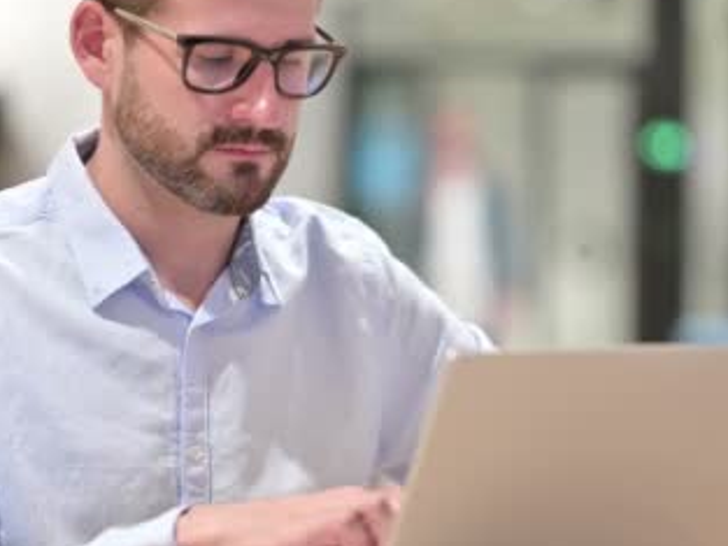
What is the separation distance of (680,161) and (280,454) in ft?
32.7

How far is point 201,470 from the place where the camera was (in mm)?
2058

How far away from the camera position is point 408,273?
2.38m

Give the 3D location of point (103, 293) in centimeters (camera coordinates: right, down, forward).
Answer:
(-24, 2, 204)

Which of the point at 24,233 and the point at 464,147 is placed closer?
the point at 24,233

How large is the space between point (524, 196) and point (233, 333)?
33.9ft

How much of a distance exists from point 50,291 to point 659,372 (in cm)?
67

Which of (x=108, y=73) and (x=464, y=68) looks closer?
(x=108, y=73)

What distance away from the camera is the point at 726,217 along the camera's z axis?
11907 mm

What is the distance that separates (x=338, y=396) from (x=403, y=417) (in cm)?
17

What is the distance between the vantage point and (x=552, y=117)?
1224 centimetres

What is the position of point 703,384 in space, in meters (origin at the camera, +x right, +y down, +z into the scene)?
(0.25, 0.08, 1.64)

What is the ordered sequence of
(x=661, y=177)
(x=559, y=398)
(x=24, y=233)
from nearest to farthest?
(x=559, y=398) < (x=24, y=233) < (x=661, y=177)

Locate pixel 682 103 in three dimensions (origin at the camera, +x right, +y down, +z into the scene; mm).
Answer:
(1691, -902, 11921)

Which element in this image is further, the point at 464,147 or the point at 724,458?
the point at 464,147

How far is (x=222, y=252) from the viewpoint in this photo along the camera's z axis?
7.04ft

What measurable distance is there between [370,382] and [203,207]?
36 centimetres

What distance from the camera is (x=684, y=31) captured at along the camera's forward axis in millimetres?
11988

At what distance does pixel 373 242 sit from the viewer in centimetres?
236

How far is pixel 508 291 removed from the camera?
12337mm

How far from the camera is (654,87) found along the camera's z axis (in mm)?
11972

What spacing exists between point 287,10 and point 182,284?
31 cm

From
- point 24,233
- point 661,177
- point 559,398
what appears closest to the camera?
point 559,398
